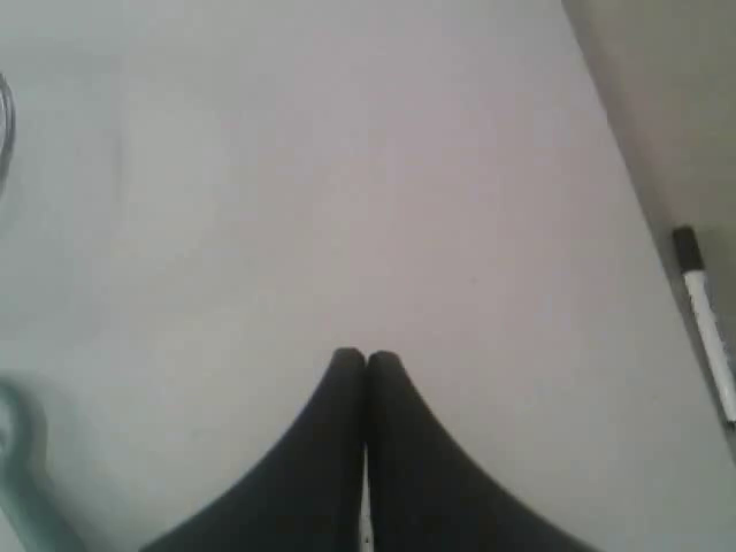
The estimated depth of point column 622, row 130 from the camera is 45.1 cm.
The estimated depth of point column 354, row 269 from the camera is 35.6 cm.
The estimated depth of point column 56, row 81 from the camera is 39.6 cm.
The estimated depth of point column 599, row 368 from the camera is 34.3 cm.
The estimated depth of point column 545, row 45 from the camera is 43.6 cm.
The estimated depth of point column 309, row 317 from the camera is 33.7 cm.
